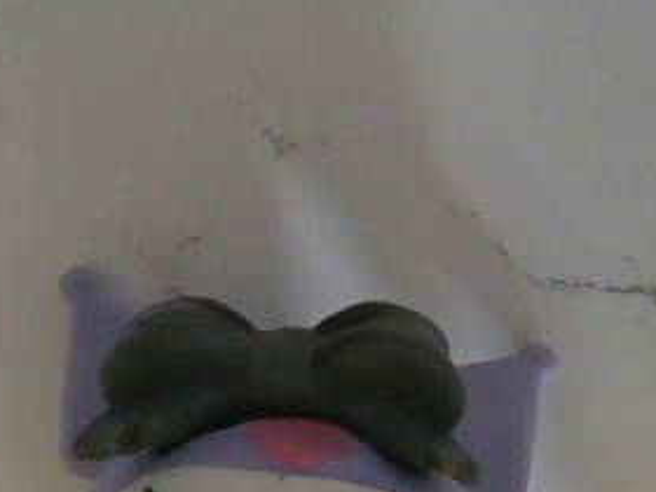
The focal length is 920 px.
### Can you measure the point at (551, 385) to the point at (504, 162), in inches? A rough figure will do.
Approximately 1 inch.

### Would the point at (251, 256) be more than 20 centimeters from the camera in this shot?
no

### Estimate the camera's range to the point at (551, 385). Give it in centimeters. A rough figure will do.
Estimated at 10 centimeters.

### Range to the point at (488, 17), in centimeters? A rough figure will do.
Depth: 10 centimeters.

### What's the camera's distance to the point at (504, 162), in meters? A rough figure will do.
0.10 meters or so.

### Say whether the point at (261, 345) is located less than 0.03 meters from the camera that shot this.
no

